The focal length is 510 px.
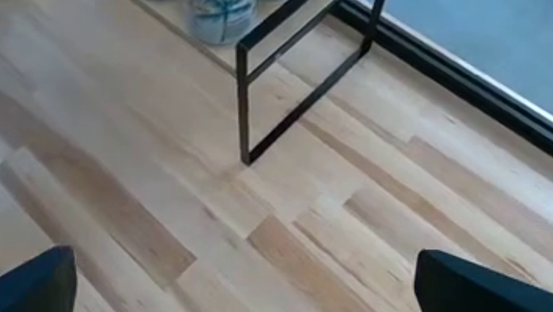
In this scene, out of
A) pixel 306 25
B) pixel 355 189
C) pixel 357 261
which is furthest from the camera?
pixel 355 189

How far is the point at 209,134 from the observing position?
0.54 m

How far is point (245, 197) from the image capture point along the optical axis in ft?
1.66

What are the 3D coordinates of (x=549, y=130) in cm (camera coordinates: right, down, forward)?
(26.8, -2.4, 54.0)

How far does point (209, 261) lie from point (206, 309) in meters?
0.04

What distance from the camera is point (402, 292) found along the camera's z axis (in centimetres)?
46.8

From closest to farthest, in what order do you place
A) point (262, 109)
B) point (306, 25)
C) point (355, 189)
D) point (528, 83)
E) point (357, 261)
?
point (306, 25), point (357, 261), point (355, 189), point (262, 109), point (528, 83)

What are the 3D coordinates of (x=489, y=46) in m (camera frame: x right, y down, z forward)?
(0.675, -0.349, 1.737)

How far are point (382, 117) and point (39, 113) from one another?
376 mm

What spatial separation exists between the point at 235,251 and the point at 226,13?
0.22m

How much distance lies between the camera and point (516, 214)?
0.51 meters

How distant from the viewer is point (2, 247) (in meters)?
0.47

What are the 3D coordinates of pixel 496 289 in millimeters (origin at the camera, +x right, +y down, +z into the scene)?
(36, 23, 89)

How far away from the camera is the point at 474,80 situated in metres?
0.57

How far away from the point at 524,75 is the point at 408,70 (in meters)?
1.27

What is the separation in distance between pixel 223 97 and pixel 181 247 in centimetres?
17.7

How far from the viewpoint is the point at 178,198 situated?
19.70 inches

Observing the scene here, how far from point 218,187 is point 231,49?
6.25 inches

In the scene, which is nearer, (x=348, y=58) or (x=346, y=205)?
(x=346, y=205)

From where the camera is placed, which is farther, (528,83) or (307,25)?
(528,83)

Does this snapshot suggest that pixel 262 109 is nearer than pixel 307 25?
No

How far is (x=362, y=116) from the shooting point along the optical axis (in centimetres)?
55.6

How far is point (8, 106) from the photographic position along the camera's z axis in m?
0.54
